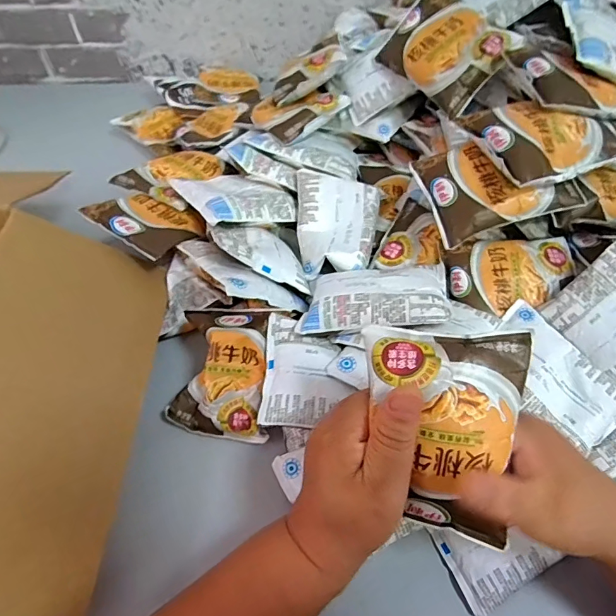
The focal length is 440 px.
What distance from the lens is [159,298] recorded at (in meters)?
0.421

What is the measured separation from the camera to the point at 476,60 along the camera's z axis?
0.437 m

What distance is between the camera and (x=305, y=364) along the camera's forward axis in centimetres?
34.5

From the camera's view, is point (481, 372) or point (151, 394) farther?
point (151, 394)

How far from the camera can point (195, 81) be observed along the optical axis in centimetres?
69.5

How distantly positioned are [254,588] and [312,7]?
74.7 centimetres

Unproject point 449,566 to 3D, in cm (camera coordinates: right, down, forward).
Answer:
(10.6, 19.5, 30.3)

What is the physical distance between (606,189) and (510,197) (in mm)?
92

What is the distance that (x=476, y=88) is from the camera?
1.466 feet

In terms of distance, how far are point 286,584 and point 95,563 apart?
0.460 ft

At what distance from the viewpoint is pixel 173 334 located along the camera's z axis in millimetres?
432

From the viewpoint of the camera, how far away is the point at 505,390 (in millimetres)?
232

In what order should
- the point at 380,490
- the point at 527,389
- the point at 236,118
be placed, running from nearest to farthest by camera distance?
the point at 380,490, the point at 527,389, the point at 236,118

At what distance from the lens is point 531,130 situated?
14.45 inches

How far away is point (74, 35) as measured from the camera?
730 millimetres

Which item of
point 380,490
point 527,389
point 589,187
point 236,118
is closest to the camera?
point 380,490

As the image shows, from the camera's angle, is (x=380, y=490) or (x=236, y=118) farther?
(x=236, y=118)

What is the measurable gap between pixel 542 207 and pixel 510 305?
0.088 metres

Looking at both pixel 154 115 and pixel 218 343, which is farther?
pixel 154 115

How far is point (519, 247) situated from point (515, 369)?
0.691 feet

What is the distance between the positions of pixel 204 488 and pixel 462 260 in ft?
1.008

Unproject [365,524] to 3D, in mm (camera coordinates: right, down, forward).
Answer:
(31, 117, 223)

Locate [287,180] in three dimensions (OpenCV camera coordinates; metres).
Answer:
(-0.020, -0.131, 0.477)
